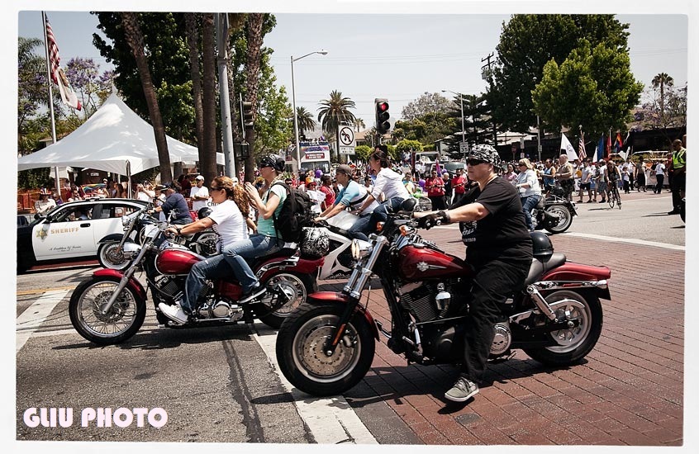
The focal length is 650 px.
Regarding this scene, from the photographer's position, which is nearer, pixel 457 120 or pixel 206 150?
pixel 206 150

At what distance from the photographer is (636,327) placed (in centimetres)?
626

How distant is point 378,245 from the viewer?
4656mm

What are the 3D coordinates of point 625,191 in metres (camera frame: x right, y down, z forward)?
(11.90, -1.52, 27.91)

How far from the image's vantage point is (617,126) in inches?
1156

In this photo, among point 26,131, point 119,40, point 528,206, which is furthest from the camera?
point 119,40

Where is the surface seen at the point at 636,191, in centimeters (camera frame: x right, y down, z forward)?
(1262, -158, 2839)

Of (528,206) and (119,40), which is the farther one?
(119,40)

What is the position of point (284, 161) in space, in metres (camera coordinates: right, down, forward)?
(-0.79, -0.80, 7.83)

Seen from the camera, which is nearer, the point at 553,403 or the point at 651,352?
the point at 553,403

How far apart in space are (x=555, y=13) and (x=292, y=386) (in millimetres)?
3554

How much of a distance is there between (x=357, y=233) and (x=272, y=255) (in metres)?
2.00

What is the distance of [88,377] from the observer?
5648mm

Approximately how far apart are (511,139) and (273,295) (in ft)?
156

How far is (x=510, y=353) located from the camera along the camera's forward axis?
5.00 m

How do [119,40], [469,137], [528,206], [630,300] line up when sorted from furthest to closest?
1. [469,137]
2. [119,40]
3. [528,206]
4. [630,300]

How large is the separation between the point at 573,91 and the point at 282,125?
872 inches

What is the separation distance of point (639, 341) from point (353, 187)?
4409 millimetres

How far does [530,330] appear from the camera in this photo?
5.05 meters

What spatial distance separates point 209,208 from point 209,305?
3.83 ft

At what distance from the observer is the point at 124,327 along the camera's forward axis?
6785 mm

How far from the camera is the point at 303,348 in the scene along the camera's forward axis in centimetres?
471

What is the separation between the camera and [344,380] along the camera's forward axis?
4.80 meters
